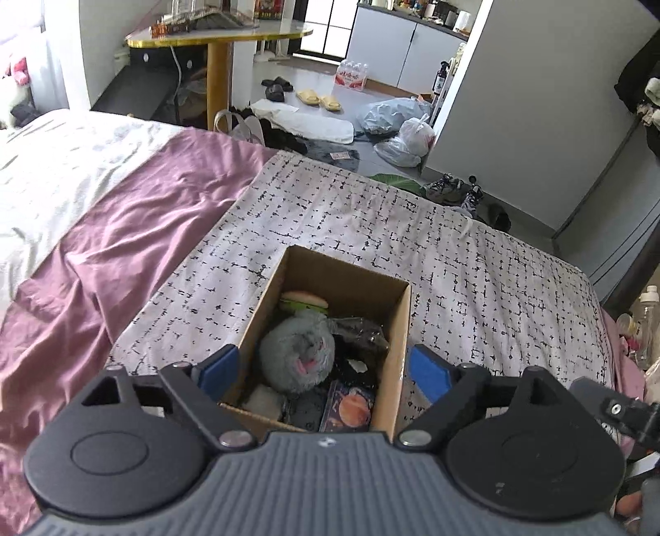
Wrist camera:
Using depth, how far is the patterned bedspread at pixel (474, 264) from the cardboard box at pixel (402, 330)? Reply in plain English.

The actual distance between the patterned bedspread at pixel (474, 264) and the cardboard box at pixel (402, 330) is close to 30.6 cm.

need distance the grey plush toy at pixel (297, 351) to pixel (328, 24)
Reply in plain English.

The grey plush toy at pixel (297, 351) and pixel (328, 24) sit about 320.4 cm from each other.

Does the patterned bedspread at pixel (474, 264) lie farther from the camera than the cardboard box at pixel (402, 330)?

yes

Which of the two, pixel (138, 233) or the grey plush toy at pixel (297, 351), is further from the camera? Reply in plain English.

Checking pixel (138, 233) against the grey plush toy at pixel (297, 351), the farther from the camera turns out to be pixel (138, 233).

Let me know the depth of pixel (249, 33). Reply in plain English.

Measured from the camera, pixel (249, 33) is 53.4 cm away.

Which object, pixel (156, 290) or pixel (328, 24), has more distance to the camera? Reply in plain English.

Of pixel (156, 290) and pixel (328, 24), the camera is farther from pixel (328, 24).

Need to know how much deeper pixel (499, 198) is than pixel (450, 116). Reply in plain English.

Measured from the camera, pixel (499, 198) sits behind pixel (450, 116) by 21.8 cm.

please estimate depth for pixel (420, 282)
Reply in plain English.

Pixel (420, 282) sits 48.1 cm from the camera.

